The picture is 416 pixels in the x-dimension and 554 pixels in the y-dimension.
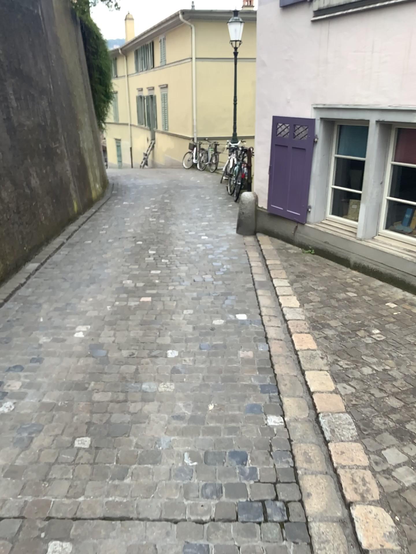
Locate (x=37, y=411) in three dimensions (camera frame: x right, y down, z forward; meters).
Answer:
(-0.90, 0.74, 2.45)

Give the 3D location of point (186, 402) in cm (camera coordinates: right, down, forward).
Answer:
(-11, 72, 255)

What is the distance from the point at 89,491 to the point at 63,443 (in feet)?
1.16

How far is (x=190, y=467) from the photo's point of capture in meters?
2.07

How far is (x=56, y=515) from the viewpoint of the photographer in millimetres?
1812

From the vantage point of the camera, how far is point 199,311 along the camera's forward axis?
375cm

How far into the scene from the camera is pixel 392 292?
13.7ft

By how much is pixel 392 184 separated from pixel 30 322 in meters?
3.47

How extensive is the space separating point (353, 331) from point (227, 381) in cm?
113

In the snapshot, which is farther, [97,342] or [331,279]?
[331,279]

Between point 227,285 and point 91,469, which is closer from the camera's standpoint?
point 91,469

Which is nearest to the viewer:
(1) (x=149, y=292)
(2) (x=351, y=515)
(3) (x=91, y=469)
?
(2) (x=351, y=515)

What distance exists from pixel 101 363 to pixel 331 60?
370 centimetres

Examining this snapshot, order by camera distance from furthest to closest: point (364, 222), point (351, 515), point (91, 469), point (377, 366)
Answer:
point (364, 222) → point (377, 366) → point (91, 469) → point (351, 515)

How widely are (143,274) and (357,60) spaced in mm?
2872

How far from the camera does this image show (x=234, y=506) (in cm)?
186

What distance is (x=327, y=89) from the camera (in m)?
4.75

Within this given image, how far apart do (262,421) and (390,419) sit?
2.13ft

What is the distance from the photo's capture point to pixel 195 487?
1.96 m

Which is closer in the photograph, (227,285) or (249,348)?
(249,348)

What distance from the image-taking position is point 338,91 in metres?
4.59

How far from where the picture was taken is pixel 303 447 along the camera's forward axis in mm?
2199

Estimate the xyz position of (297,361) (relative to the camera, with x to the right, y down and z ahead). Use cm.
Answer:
(57, 57, 294)
